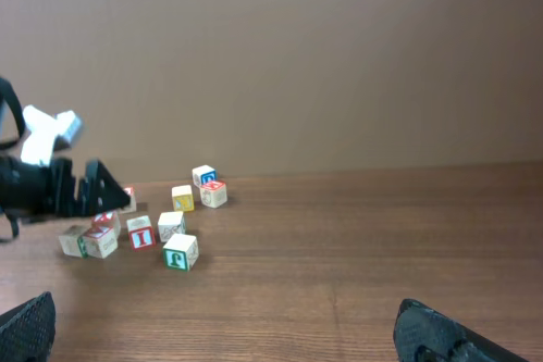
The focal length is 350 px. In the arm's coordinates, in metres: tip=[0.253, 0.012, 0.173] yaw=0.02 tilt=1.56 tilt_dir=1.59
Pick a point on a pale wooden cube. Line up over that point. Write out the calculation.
Pale wooden cube: at (212, 190)
Where the gripper would land: below the picture
Error right in the picture ≈ -0.034 m
Error up in the picture ≈ 0.407 m
Picture right, in the arm's axes = (cos(yaw), sin(yaw)) = (cos(0.02), sin(0.02)) = (1.000, 0.020)
Picture up, in the arm's axes = (-sin(yaw), cos(yaw)) = (-0.020, 1.000)
Move = error right * picture right + error up * picture up = -0.034 * (1.000, 0.020) + 0.407 * (-0.020, 1.000) = (-0.042, 0.406) m
Goal = tip + move = (0.253, 0.012) + (-0.042, 0.406) = (0.211, 0.418) m
Distance to move = sqrt((-0.042)^2 + 0.406^2) = 0.408 m
Already lined up (within 0.02 m)? 0.408 >= 0.02, so no
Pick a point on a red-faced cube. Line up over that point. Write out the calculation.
Red-faced cube: at (143, 239)
Where the gripper would land: below the picture
Error right in the picture ≈ -0.124 m
Error up in the picture ≈ 0.314 m
Picture right, in the arm's axes = (cos(yaw), sin(yaw)) = (cos(0.02), sin(0.02)) = (1.000, 0.020)
Picture up, in the arm's axes = (-sin(yaw), cos(yaw)) = (-0.020, 1.000)
Move = error right * picture right + error up * picture up = -0.124 * (1.000, 0.020) + 0.314 * (-0.020, 1.000) = (-0.130, 0.312) m
Goal = tip + move = (0.253, 0.012) + (-0.130, 0.312) = (0.123, 0.324) m
Distance to move = sqrt((-0.130)^2 + 0.312^2) = 0.338 m
Already lined up (within 0.02 m)? 0.338 >= 0.02, so no
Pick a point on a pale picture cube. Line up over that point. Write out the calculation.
Pale picture cube: at (181, 250)
Where the gripper would land: below the picture
Error right in the picture ≈ -0.064 m
Error up in the picture ≈ 0.258 m
Picture right, in the arm's axes = (cos(yaw), sin(yaw)) = (cos(0.02), sin(0.02)) = (1.000, 0.020)
Picture up, in the arm's axes = (-sin(yaw), cos(yaw)) = (-0.020, 1.000)
Move = error right * picture right + error up * picture up = -0.064 * (1.000, 0.020) + 0.258 * (-0.020, 1.000) = (-0.069, 0.257) m
Goal = tip + move = (0.253, 0.012) + (-0.069, 0.257) = (0.184, 0.269) m
Distance to move = sqrt((-0.069)^2 + 0.257^2) = 0.266 m
Already lined up (within 0.02 m)? 0.266 >= 0.02, so no
